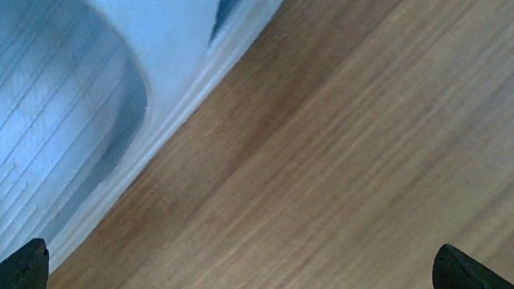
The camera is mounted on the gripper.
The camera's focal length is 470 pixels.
aligned with the slide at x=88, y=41 within 4 centimeters? (Y/N) N
Would the slide remain out ahead of the end effector after it moves 4 centimeters forward? (Y/N) Y
